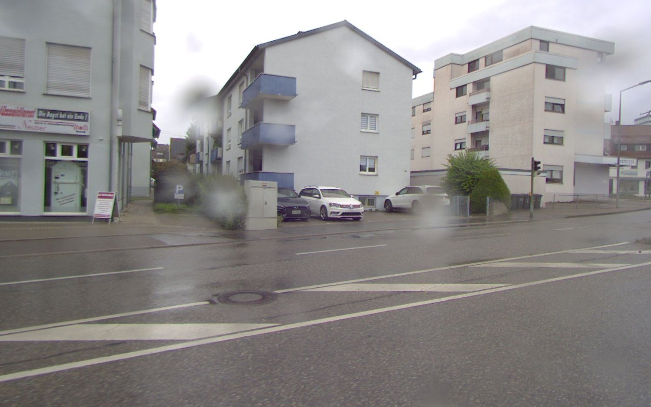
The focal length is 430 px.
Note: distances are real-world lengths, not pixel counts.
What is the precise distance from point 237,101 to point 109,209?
18.6 m

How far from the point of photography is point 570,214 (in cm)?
2403

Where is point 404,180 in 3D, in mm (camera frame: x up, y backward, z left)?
(1514, -28767, -5199)

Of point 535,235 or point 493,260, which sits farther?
point 535,235

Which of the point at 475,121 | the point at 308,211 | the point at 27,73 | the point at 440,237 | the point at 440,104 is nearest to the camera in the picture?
the point at 440,237

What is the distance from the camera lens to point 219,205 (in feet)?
49.8

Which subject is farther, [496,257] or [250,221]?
[250,221]

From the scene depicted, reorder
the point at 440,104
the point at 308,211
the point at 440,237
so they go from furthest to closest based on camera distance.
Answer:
the point at 440,104
the point at 308,211
the point at 440,237

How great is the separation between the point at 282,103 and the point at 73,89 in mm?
12631

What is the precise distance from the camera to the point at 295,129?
83.6ft

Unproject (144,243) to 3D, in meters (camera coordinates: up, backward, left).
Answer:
(-0.93, -10.18, 4.42)

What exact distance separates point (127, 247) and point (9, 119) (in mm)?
7816

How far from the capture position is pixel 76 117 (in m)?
14.3

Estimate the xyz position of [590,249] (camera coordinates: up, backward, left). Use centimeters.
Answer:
(-107, -1085, -646)

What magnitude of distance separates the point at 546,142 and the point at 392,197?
20580mm

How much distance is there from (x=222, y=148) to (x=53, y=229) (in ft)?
84.4

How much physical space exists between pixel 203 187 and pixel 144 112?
5.43 m

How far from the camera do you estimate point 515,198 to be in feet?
92.9

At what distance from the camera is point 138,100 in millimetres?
16550

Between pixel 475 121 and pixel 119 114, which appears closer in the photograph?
pixel 119 114

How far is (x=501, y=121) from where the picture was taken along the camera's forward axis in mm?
41016

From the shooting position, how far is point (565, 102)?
130 feet

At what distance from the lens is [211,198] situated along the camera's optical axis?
18.6 m
